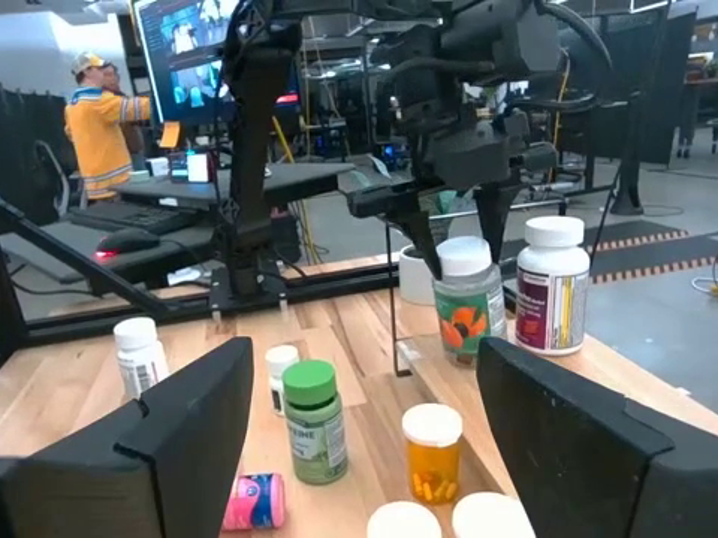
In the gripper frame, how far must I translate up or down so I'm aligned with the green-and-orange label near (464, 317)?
The gripper should go 0.141 metres down.
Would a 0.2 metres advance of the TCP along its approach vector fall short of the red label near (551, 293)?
Yes
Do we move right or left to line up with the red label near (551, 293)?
Hmm, right.
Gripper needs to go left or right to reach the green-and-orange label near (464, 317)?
right
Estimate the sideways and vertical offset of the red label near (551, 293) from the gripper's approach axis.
Move the gripper 0.201 metres right and 0.123 metres down.
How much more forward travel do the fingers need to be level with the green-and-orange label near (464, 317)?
I'd say 0.309 metres.
